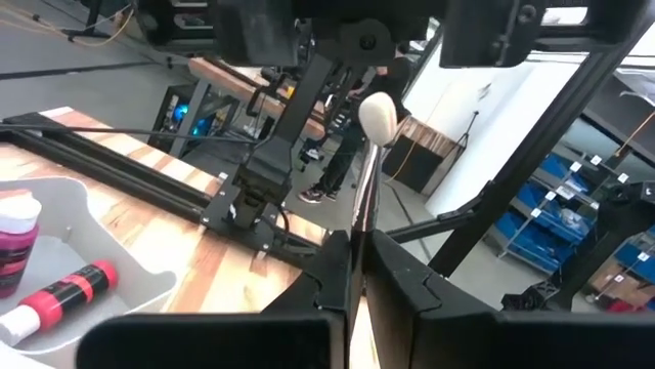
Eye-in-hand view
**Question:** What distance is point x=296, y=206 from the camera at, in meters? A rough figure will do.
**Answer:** 2.73 m

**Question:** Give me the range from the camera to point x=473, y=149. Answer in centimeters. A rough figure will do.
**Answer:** 418 cm

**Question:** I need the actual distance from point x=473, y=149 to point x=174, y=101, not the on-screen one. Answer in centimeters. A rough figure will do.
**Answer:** 346 cm

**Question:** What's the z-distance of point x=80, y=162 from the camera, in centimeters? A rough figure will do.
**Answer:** 51 cm

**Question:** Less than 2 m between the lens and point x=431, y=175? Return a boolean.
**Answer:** false

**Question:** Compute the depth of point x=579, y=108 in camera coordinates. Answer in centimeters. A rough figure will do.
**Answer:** 48 cm

